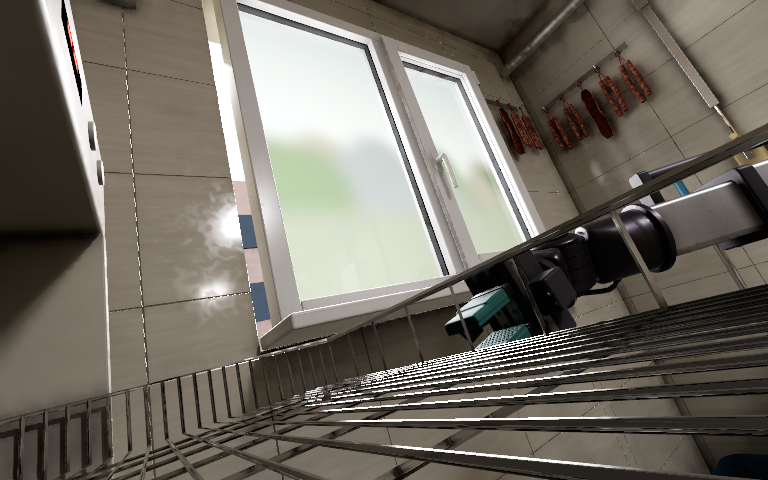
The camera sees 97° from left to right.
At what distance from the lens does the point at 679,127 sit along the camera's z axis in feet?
4.79

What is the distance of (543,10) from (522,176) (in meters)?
1.03

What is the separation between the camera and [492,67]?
2.02 metres

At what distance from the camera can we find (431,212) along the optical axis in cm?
110.3

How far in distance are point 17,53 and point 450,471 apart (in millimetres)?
1006

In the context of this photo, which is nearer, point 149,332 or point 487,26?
point 149,332

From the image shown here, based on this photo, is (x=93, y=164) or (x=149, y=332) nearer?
(x=93, y=164)

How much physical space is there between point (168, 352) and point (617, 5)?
2.24 meters

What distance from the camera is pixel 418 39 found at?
1.68 meters

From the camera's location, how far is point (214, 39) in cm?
120.2

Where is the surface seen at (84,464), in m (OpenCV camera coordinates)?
(-0.258, 0.194, 0.293)

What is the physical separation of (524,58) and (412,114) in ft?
3.78

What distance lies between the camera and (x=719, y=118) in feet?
4.46

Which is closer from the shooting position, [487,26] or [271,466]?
[271,466]

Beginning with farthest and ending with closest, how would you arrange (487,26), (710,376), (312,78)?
(487,26)
(710,376)
(312,78)

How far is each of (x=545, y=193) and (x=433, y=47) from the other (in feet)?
3.06

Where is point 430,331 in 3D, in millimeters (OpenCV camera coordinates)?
(134, 265, 984)

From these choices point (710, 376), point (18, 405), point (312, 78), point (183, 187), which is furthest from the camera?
point (710, 376)

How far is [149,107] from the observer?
32.39 inches

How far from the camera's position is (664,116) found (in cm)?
149.9

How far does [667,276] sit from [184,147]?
1927 mm

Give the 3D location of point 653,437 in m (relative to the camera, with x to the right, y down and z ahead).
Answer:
(1.057, 0.774, 1.334)

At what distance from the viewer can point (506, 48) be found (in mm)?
2105
